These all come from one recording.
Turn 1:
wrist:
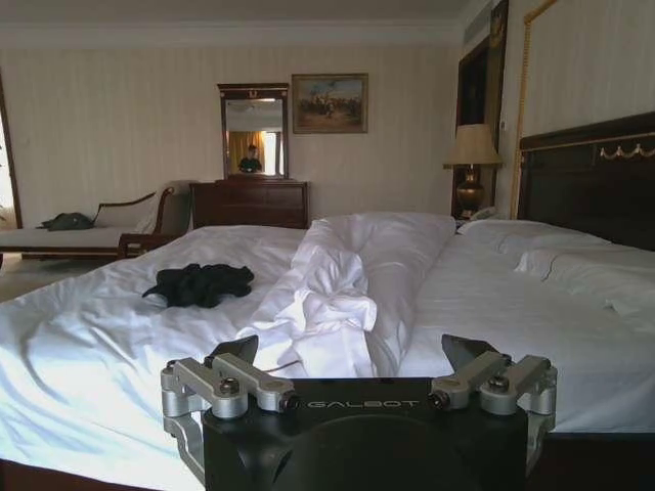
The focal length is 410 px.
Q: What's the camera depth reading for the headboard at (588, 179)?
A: 1.93 m.
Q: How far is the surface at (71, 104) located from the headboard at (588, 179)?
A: 4.75 m.
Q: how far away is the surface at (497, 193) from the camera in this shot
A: 3.11 m.
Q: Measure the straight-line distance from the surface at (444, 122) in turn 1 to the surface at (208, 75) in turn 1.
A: 2.51 m.
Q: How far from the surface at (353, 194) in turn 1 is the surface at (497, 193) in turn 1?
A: 1.64 m.
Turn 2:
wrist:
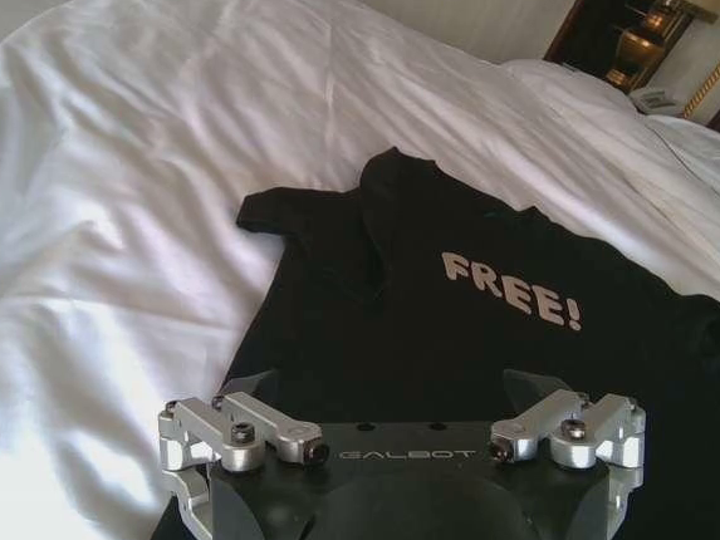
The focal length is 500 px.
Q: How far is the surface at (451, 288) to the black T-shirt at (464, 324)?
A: 0.05 m.
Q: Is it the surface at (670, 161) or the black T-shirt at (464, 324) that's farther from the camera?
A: The surface at (670, 161).
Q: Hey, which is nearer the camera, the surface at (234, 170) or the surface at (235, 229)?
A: The surface at (235, 229).
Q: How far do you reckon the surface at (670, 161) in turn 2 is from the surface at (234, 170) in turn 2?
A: 1.01 m.
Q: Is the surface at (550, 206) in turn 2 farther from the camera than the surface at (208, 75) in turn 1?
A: Nope.
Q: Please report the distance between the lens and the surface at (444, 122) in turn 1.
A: 4.22 m.
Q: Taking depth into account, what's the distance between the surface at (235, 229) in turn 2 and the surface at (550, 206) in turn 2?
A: 0.54 m.
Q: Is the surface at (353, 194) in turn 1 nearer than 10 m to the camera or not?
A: Yep.
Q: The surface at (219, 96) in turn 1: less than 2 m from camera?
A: Nope.
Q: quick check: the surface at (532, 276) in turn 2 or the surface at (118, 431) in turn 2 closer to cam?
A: The surface at (118, 431) in turn 2.
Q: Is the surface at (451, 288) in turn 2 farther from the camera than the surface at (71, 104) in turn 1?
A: Nope.
